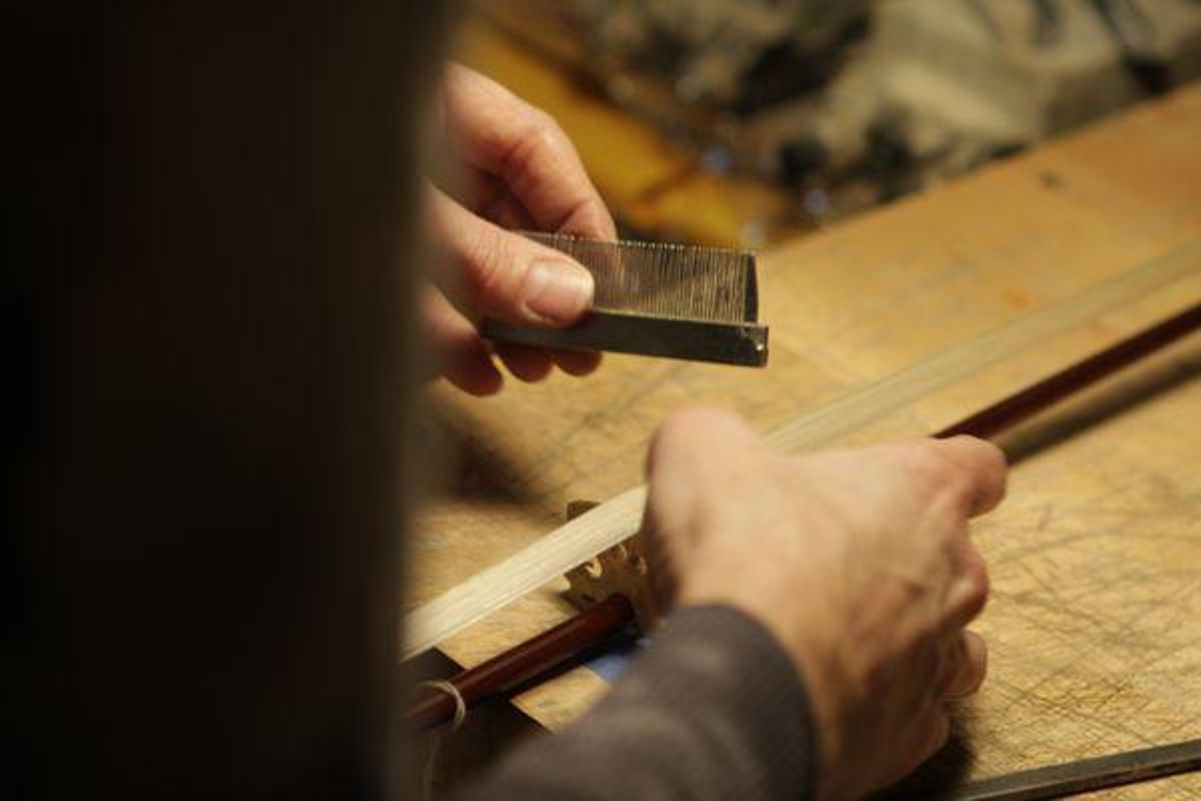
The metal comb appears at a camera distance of 0.617m.
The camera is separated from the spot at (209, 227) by 0.355m.
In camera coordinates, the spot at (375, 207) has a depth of 0.366m.
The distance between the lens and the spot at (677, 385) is 0.697m.
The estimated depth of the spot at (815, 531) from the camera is 0.492m.
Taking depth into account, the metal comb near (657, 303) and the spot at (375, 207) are 0.257m apart.
